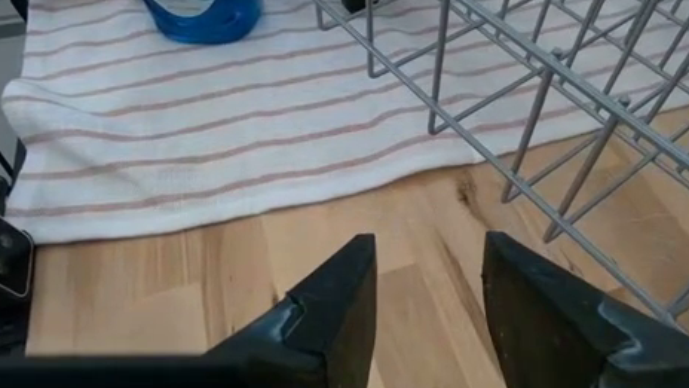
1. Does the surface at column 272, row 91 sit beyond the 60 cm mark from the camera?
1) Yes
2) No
2
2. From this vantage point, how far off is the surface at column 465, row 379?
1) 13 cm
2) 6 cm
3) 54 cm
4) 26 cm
4
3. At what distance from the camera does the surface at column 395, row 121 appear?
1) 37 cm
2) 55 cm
1
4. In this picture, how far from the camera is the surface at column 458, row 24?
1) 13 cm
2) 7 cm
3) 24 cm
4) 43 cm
4
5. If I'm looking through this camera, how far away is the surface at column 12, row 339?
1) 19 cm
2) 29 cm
2
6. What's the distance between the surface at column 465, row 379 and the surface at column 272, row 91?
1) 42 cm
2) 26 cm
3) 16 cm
2
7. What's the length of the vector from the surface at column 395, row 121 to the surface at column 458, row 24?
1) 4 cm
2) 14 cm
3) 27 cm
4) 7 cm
2
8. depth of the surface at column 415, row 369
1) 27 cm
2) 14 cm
1
